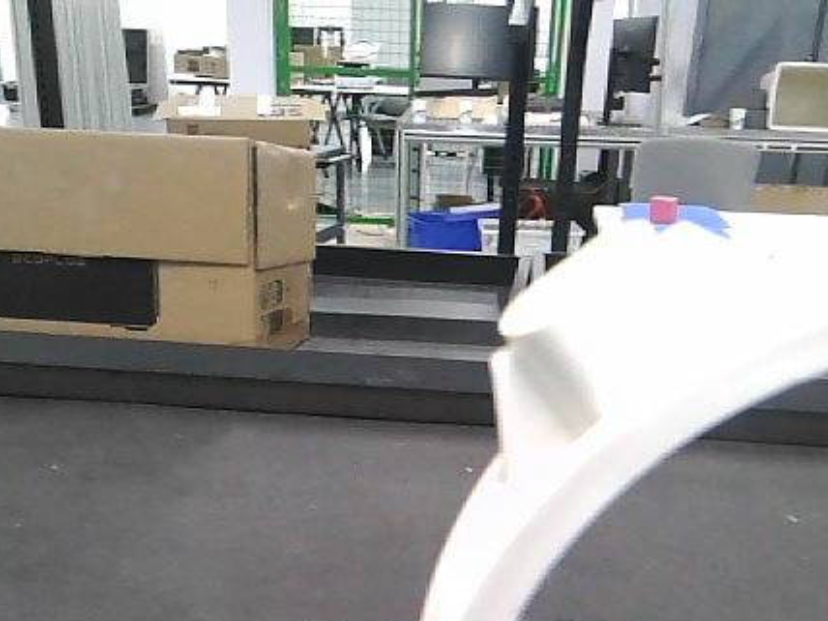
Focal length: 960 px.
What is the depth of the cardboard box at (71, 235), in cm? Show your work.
Real size: about 22.9 cm
Edges: (66, 333), (78, 133)
Size in pixels = sqrt((78 - 66)^2 + (333 - 133)^2) = 200 px
Distance = focal length * real size / size in pixels = 960 * 22.9 / 200 = 109.9 cm
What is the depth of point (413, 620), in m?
0.692
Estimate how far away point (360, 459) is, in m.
0.952
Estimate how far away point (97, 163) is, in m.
1.006
